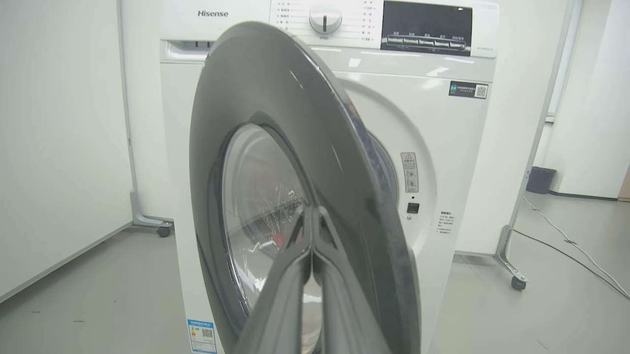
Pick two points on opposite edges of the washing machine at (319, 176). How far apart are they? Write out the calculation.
Physical span: about 57.9 cm
Edges: (170, 176), (472, 176)
Span in pixels = 472 - 170 = 302 px
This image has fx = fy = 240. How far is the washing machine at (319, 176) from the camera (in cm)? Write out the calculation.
Distance = focal length * physical span / span in pixels = 240 * 57.9 / 302 = 46.0 cm
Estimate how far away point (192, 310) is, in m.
0.56
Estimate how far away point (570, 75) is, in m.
2.52
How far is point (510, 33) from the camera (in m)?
0.85
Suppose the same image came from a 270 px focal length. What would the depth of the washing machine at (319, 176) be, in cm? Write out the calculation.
Distance = focal length * physical span / span in pixels = 270 * 57.9 / 302 = 51.8 cm
